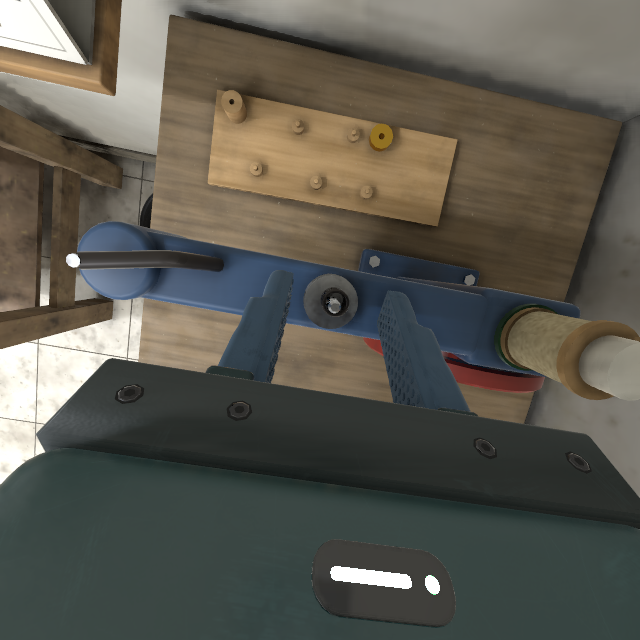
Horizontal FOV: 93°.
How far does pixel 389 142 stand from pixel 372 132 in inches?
0.86

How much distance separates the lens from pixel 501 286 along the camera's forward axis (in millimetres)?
394

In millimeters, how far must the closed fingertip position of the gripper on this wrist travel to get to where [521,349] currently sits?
104

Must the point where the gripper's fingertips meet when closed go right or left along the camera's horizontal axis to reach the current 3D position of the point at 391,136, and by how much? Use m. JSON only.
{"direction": "right", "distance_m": 0.071}

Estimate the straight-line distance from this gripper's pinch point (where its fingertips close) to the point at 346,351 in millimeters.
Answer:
258

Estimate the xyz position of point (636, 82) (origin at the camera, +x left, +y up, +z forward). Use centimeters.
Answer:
(-33.7, 25.3, 32.2)

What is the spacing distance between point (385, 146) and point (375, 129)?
2.1 centimetres

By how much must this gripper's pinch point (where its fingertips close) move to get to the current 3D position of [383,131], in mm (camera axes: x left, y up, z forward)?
(-62, 199, 185)

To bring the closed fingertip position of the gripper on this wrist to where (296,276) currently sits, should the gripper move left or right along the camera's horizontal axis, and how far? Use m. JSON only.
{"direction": "left", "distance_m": 0.022}

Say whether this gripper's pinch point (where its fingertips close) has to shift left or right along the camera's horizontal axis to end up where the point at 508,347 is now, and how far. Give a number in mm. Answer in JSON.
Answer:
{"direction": "right", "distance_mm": 100}

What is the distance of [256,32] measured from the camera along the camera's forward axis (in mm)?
355

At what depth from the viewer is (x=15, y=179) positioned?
0.821 m

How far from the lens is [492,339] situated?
181mm

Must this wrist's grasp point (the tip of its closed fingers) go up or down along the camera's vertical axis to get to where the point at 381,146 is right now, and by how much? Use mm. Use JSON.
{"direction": "up", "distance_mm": 184}

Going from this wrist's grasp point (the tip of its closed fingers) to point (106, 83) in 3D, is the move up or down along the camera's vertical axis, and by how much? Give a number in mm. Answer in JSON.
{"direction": "up", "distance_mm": 162}

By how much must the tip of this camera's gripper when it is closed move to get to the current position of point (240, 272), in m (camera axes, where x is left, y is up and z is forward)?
(0.053, 0.016, 0.017)

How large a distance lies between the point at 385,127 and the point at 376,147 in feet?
0.074

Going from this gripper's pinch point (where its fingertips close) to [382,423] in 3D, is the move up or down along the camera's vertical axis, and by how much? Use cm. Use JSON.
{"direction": "down", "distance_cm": 3.2}

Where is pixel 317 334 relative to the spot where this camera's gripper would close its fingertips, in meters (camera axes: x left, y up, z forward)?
(0.012, -0.030, 0.246)

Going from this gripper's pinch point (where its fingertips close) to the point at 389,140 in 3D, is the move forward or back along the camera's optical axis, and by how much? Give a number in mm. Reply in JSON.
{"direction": "forward", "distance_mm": 187}
